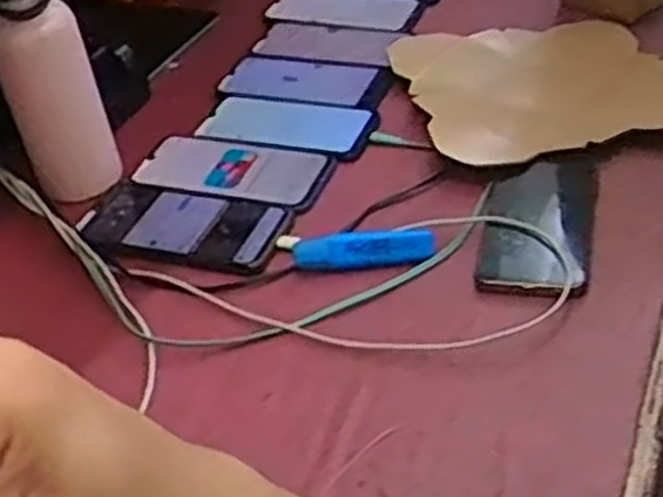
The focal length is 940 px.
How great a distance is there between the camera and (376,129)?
2.826 feet

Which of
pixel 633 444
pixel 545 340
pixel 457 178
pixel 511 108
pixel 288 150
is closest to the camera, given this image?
pixel 633 444

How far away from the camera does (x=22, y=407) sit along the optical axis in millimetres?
220

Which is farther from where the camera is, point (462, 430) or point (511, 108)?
point (511, 108)

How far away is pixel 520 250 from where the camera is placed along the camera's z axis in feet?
2.273

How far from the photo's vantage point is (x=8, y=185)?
0.793m

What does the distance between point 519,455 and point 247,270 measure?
0.845 feet

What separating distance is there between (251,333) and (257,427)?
7.7cm

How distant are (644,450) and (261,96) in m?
0.506

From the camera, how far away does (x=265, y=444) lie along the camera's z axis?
605 mm

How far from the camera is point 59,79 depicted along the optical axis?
2.555ft

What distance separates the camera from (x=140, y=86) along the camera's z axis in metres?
0.942

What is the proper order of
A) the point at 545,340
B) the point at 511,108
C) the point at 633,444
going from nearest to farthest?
the point at 633,444 → the point at 545,340 → the point at 511,108

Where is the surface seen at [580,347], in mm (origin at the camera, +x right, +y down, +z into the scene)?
(164, 65, 617)

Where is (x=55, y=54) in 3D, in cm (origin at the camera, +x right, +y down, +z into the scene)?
(-22.2, -15.7, 77.0)

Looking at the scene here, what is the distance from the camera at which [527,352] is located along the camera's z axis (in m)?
0.612

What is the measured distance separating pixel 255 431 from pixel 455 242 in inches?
8.21

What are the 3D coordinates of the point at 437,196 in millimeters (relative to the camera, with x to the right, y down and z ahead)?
(83, -41, 737)

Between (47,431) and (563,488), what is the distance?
0.385 metres

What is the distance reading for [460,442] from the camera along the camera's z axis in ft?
1.865

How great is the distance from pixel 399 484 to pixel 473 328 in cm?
12.7

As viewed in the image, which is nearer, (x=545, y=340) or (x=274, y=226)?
(x=545, y=340)
